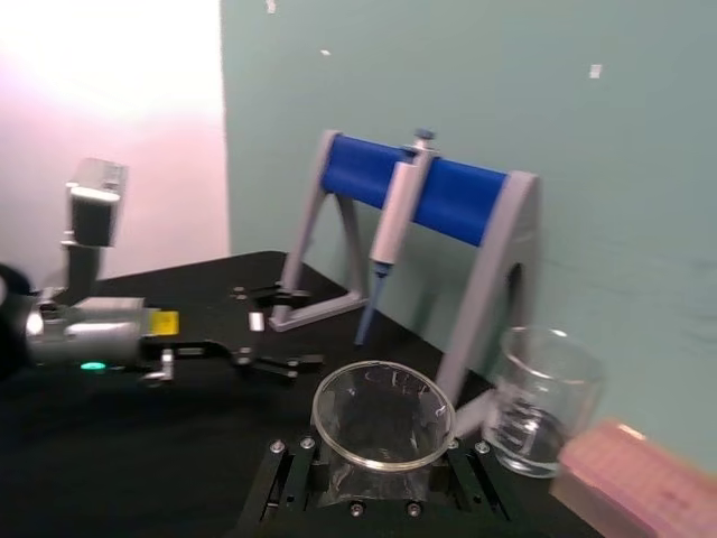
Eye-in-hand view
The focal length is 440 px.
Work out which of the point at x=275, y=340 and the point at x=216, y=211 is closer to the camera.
the point at x=275, y=340
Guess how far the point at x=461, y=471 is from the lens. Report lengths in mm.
141 mm
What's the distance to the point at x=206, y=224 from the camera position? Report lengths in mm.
1097 mm
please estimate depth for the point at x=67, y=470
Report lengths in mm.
379 mm
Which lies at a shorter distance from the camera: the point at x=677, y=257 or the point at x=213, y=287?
the point at x=677, y=257
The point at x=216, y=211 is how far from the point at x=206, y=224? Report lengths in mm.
42 mm
